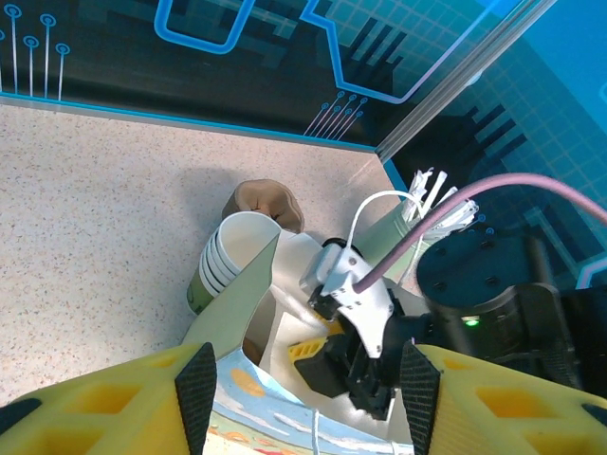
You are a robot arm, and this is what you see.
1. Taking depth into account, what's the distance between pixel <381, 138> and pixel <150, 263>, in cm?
They're about 73.5 cm apart.
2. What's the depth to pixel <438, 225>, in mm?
Roughly 658 mm.
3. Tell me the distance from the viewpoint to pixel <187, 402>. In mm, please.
The camera is 75 mm from pixel <187, 402>.
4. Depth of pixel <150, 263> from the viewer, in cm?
Approximately 52.1 cm.
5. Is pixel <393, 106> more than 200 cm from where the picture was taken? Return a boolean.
false
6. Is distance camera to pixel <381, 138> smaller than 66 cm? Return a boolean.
false
